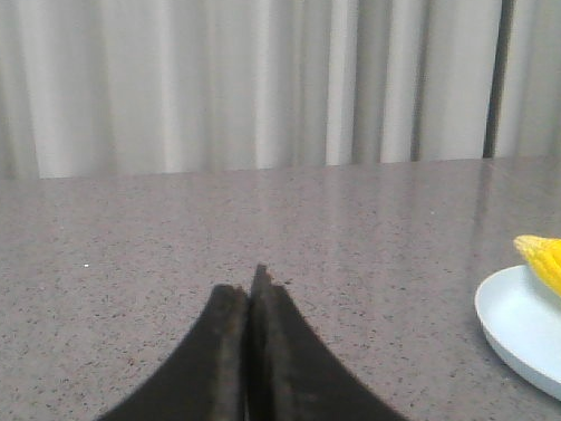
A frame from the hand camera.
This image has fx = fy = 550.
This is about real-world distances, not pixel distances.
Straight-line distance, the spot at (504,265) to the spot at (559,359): 13.7 centimeters.
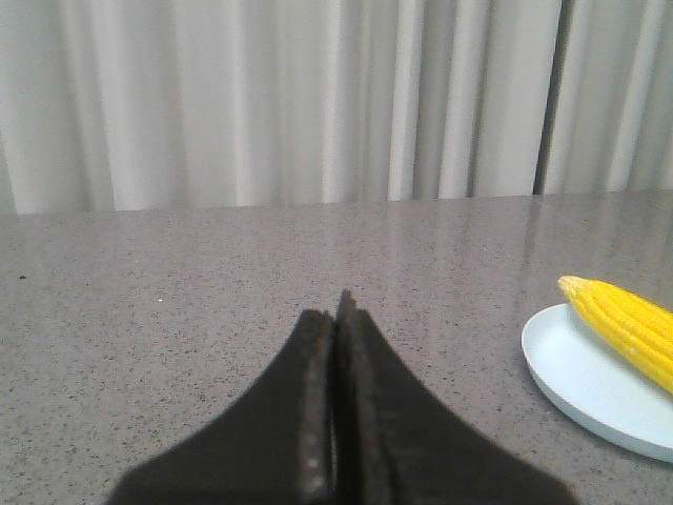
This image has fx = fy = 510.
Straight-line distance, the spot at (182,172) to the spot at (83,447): 48.3 centimeters.
